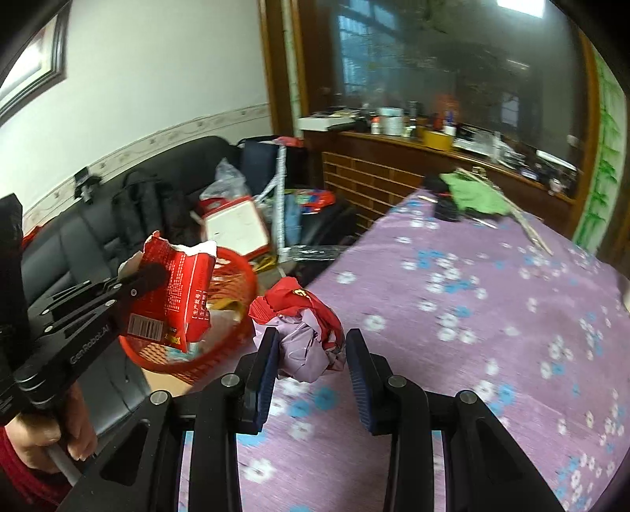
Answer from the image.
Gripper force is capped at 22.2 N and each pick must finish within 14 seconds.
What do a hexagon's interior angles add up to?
The interior angles of a hexagon add up to 720 degrees.
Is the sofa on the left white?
No, the sofa on the left is black.
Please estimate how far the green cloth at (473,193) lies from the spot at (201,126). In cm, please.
About 135.7 centimeters.
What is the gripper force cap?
The gripper force is capped at 22.2 N.
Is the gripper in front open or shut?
Open
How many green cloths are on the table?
One
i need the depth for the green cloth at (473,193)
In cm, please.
About 42.6 centimeters.
